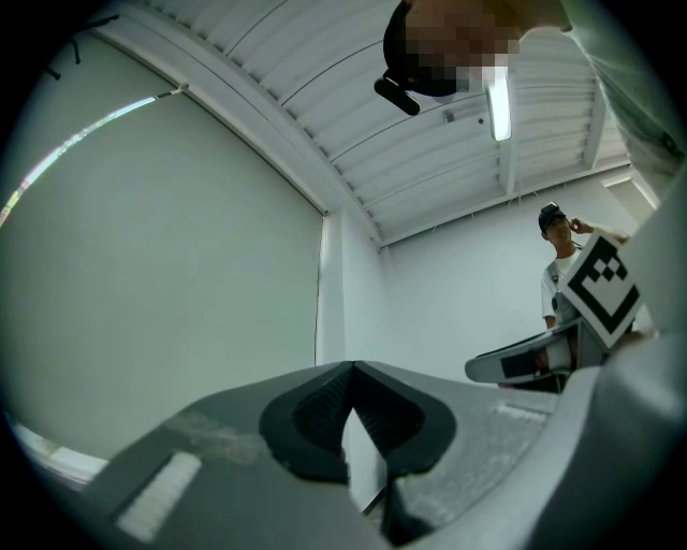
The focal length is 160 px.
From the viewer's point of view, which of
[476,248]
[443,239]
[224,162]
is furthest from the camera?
[443,239]

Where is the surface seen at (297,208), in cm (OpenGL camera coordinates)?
(-41.6, 59.2, -128.8)

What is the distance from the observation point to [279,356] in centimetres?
75.9

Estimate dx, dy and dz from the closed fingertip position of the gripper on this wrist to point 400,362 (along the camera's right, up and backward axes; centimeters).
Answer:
(56.9, -84.6, -145.0)

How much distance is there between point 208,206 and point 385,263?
196.0cm

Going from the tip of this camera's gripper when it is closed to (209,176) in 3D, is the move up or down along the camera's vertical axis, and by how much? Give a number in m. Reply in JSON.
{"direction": "up", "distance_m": 0.622}

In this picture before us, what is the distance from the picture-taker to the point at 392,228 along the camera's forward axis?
2164 mm

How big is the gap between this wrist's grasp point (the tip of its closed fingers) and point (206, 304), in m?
0.733

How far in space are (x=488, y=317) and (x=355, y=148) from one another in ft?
6.971

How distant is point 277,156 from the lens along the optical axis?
43.01 inches

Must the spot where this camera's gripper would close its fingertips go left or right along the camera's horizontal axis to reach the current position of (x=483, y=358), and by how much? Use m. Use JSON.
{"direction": "right", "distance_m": 0.135}

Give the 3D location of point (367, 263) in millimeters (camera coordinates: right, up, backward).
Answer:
(222, 152, -1683)

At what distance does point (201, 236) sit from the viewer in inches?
22.95

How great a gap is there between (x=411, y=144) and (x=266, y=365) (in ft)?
6.824

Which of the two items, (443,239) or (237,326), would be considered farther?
(443,239)

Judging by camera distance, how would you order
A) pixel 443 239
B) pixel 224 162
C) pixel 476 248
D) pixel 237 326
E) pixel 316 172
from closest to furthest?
1. pixel 237 326
2. pixel 224 162
3. pixel 316 172
4. pixel 476 248
5. pixel 443 239

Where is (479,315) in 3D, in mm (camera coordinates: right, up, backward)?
(1352, -379, -1356)

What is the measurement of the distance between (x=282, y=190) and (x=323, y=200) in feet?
1.511

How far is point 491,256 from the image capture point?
1476 millimetres

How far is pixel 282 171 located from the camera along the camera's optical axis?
1185 millimetres

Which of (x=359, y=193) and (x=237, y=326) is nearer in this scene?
(x=237, y=326)

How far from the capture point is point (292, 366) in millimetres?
795

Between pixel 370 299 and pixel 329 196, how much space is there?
3.586ft

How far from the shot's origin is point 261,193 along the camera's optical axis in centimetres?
97.2

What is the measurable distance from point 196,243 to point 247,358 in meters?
0.564

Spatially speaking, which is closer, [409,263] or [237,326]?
[237,326]

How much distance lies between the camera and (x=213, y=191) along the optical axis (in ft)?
2.184
